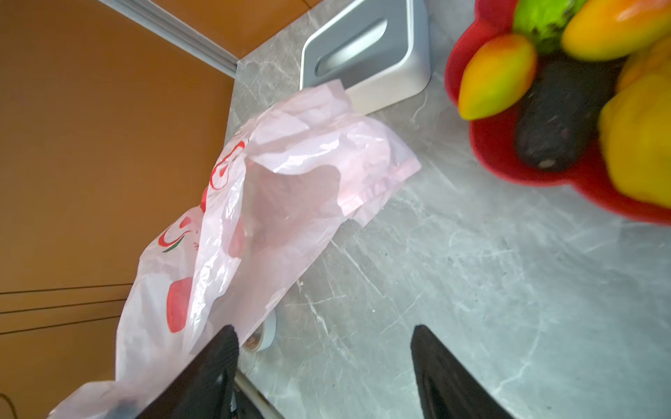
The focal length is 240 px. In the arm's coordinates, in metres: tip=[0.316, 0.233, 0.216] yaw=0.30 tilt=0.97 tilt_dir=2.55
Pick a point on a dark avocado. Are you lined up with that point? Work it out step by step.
Dark avocado: at (567, 96)
Going straight down, the gripper lands at: (458, 291)
Error right in the picture ≈ 0.099 m
Error up in the picture ≈ 0.132 m
Picture right, in the arm's axes = (cos(yaw), sin(yaw)) = (cos(0.30), sin(0.30)) = (0.955, 0.296)
Picture up, in the arm's axes = (-sin(yaw), cos(yaw)) = (-0.296, 0.955)
Move = error right × picture right + error up × picture up = 0.099 × (0.955, 0.296) + 0.132 × (-0.296, 0.955) = (0.055, 0.155) m
New position = tip + move = (0.316, 0.233) + (0.055, 0.155) = (0.371, 0.388) m
Length of the move = √(0.055² + 0.155²) = 0.164 m
Lined up (within 0.02 m)? 0.164 ≥ 0.02, so no
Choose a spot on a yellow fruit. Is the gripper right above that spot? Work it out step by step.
Yellow fruit: at (497, 79)
Going straight down, the gripper lands at: (458, 291)
Error right in the picture ≈ 0.064 m
Error up in the picture ≈ 0.151 m
Picture right, in the arm's axes = (cos(yaw), sin(yaw)) = (cos(0.30), sin(0.30)) = (0.955, 0.296)
Picture up, in the arm's axes = (-sin(yaw), cos(yaw)) = (-0.296, 0.955)
Move = error right × picture right + error up × picture up = 0.064 × (0.955, 0.296) + 0.151 × (-0.296, 0.955) = (0.016, 0.163) m
New position = tip + move = (0.316, 0.233) + (0.016, 0.163) = (0.332, 0.396) m
Length of the move = √(0.016² + 0.163²) = 0.164 m
Lined up (within 0.02 m)? 0.164 ≥ 0.02, so no
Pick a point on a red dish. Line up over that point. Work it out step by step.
Red dish: at (492, 131)
Going straight down, the gripper lands at: (458, 291)
Error right in the picture ≈ 0.053 m
Error up in the picture ≈ 0.132 m
Picture right, in the arm's axes = (cos(yaw), sin(yaw)) = (cos(0.30), sin(0.30)) = (0.955, 0.296)
Picture up, in the arm's axes = (-sin(yaw), cos(yaw)) = (-0.296, 0.955)
Move = error right × picture right + error up × picture up = 0.053 × (0.955, 0.296) + 0.132 × (-0.296, 0.955) = (0.012, 0.142) m
New position = tip + move = (0.316, 0.233) + (0.012, 0.142) = (0.328, 0.375) m
Length of the move = √(0.012² + 0.142²) = 0.143 m
Lined up already (within 0.02 m)? 0.143 ≥ 0.02, so no
